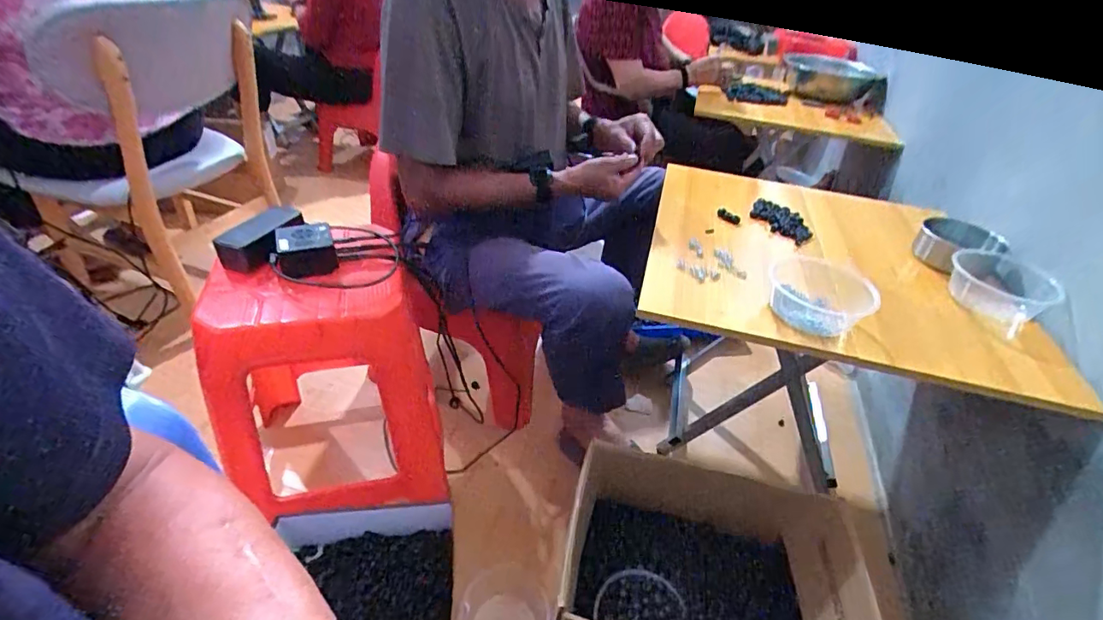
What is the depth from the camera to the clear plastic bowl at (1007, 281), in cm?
83.0
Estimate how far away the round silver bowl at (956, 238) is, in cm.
91.5
